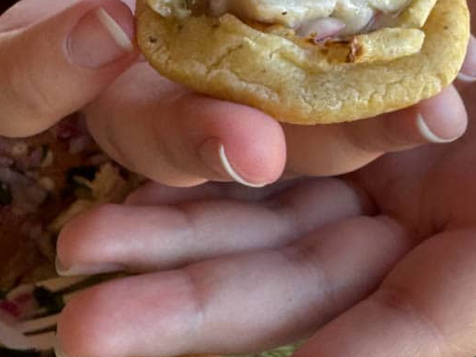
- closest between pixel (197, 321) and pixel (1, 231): Pixel (197, 321)
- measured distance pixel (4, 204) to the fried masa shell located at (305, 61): 10.2 cm
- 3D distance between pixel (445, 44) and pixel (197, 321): 8.4 cm
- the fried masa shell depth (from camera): 34.9 cm
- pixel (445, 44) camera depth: 35.2 cm
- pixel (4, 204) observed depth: 40.0 cm
